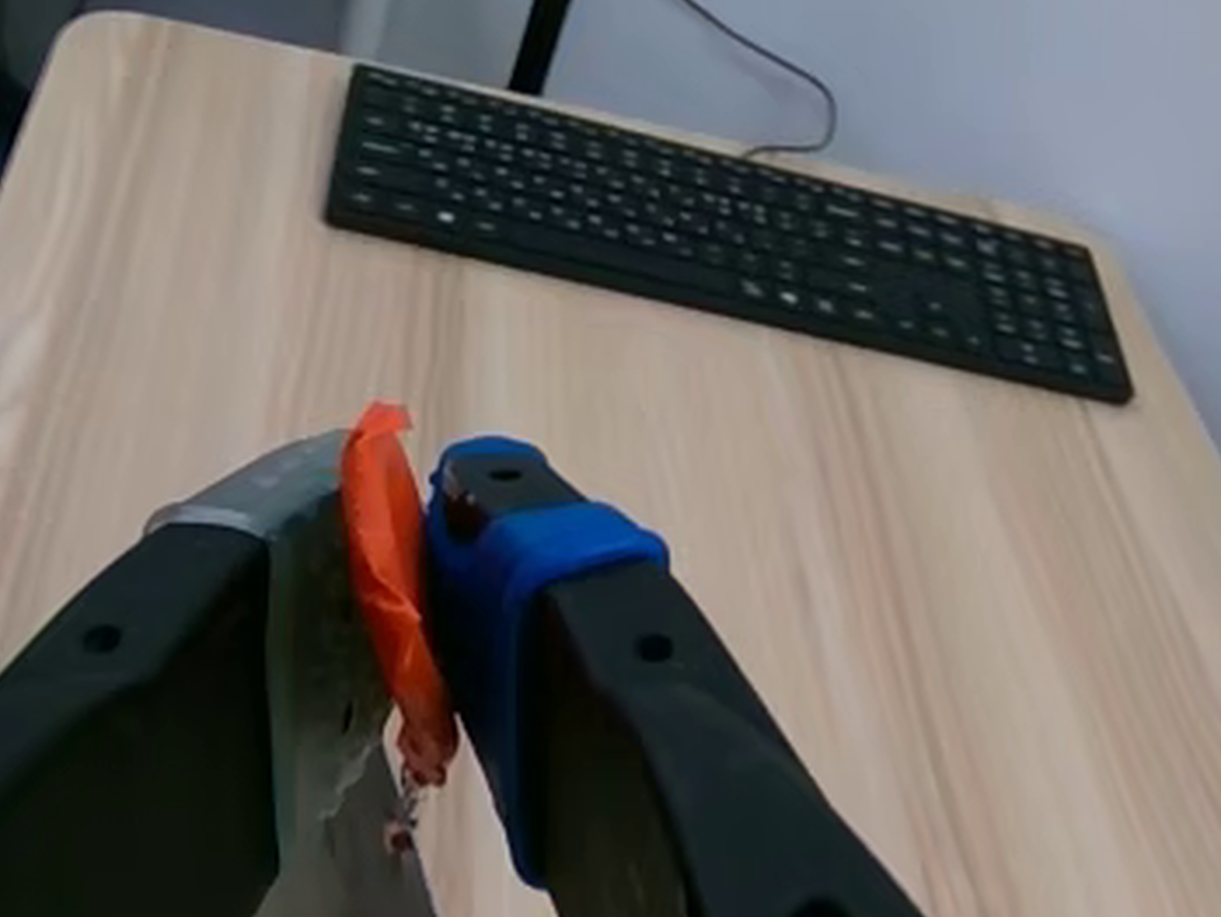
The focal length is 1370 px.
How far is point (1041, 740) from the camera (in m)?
0.523
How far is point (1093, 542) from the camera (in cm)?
61.1
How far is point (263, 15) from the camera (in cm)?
109.7
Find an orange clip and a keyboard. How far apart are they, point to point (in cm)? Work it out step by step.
Orange clip: at (399, 577), depth ≈ 11.3 cm
Keyboard: at (741, 235), depth ≈ 67.7 cm
Gap across the image ≈ 16.1 cm
Depth gap = 67.7 − 11.3 = 56.4 cm
Total distance = √(gap across the image² + depth gap²) = √(16.1² + 56.4²) = 58.7 cm
